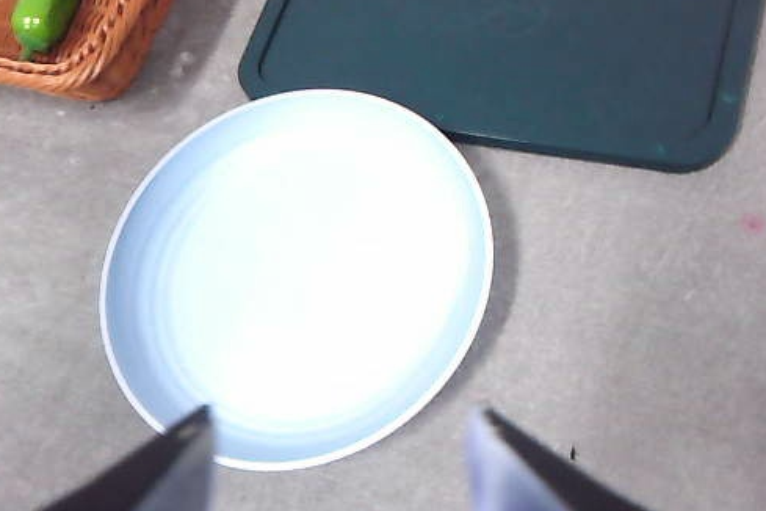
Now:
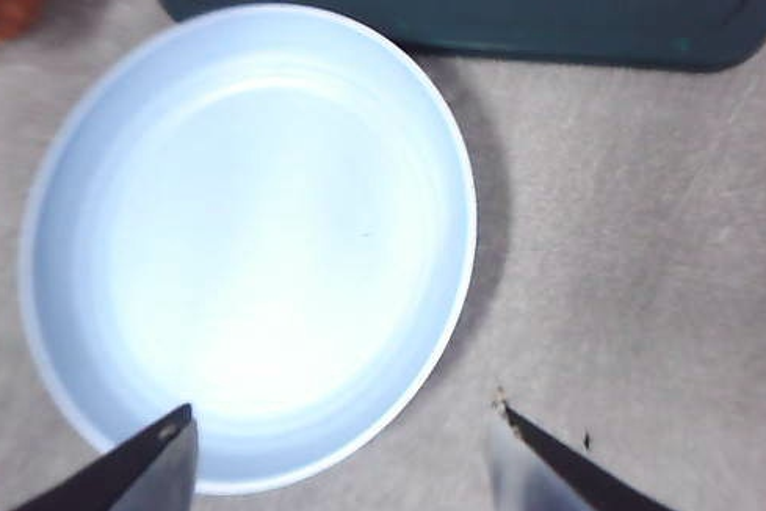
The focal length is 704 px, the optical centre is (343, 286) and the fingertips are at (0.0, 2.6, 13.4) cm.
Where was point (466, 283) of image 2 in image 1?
[479, 318]
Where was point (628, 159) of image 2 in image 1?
[614, 232]
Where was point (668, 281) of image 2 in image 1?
[643, 328]
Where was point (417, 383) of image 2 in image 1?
[429, 394]
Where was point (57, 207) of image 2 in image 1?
[134, 235]
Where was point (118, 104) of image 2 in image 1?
[195, 156]
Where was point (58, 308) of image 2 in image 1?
[125, 315]
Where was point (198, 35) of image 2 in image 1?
[269, 108]
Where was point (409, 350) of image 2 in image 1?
[427, 368]
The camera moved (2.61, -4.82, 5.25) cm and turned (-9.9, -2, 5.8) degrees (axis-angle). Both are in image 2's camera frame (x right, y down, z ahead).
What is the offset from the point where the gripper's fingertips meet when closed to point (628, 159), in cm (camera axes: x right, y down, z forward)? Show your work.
Same point in image 1: (614, 232)
Lens distortion: small
Corrected for the turn = (614, 232) rotated by (9.9, 2, -5.8) degrees = (638, 75)
Parallax in y = 75 - 159 = -84 px
Pixels from centre = 75 - 286 = -211 px
Depth = (focal length * move down - pixels from centre * move ahead) / parallax = (704 * (-4.82) - (-211) * 5.25) / (-84) = (-3393.28 - (-1107.75)) / (-84) = -2285.53 / (-84) = 27.2 cm
Right of the camera = (x - centre x) * depth / focal length = (628 - 343) * 27.2 / 704 = 11.0 cm
Down from the camera = (y - centre y) * depth / focal length = (159 - 286) * 27.2 / 704 = -4.9 cm
From the fingertips = (right, down, depth) - fingertips = (11.0, -4.9, 27.2) - (0.0, 2.6, 13.4) = (11.0, -7.5, 13.8) cm
Would closing now pinch that exact spot? no
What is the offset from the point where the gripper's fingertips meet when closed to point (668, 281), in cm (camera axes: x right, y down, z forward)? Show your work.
Same point in image 1: (643, 328)
Lens distortion: small
Corrected for the turn = (643, 328) rotated by (9.9, 2, -5.8) degrees = (672, 173)
Parallax in y = 173 - 281 = -108 px
Pixels from centre = 173 - 286 = -113 px
Depth = (focal length * move down - pixels from centre * move ahead) / parallax = (704 * (-4.82) - (-113) * 5.25) / (-108) = (-3393.28 - (-593.25)) / (-108) = -2800.03 / (-108) = 25.9 cm
Right of the camera = (x - centre x) * depth / focal length = (668 - 343) * 25.9 / 704 = 12.0 cm
Down from the camera = (y - centre y) * depth / focal length = (281 - 286) * 25.9 / 704 = -0.2 cm
From the fingertips = (right, down, depth) - fingertips = (12.0, -0.2, 25.9) - (0.0, 2.6, 13.4) = (12.0, -2.8, 12.5) cm
Would closing now pinch that exact spot? no
